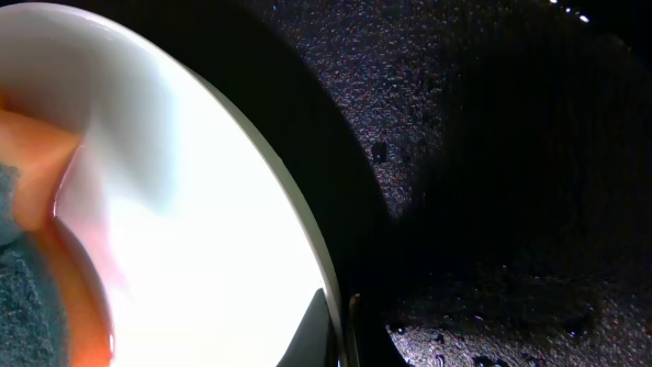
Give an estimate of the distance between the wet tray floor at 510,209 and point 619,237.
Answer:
Roughly 0.8 in.
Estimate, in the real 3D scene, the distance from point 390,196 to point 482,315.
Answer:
Roughly 1.4 in.
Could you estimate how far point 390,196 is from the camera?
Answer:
Roughly 3.4 in.
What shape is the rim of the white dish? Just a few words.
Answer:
curved, like part of a circle
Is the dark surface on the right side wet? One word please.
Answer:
Yes
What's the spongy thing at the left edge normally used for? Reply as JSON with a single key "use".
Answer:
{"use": "scrubbing and cleaning dishes or surfaces"}
